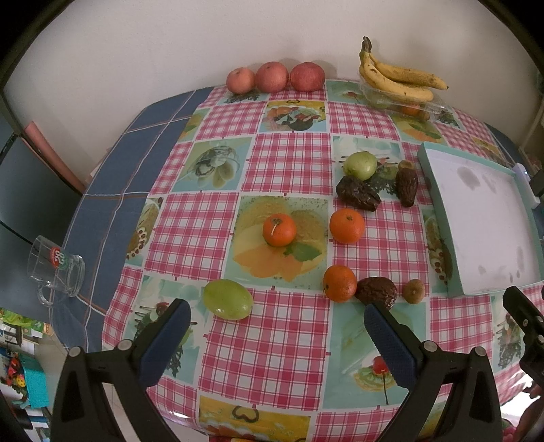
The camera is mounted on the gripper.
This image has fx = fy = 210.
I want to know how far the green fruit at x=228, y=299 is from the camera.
0.188 m
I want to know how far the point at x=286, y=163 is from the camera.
0.287 m
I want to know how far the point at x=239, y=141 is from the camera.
0.321 m
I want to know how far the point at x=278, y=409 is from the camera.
0.154 m
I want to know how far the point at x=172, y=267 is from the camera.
0.243 m
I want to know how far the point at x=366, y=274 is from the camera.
0.211 m
